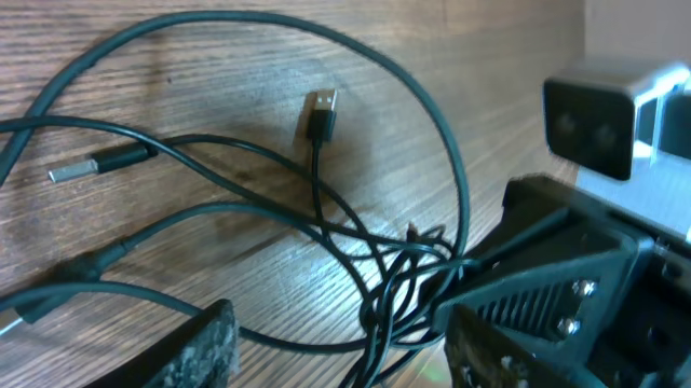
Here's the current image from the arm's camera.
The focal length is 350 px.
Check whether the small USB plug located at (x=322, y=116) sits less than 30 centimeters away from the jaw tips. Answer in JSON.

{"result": true}

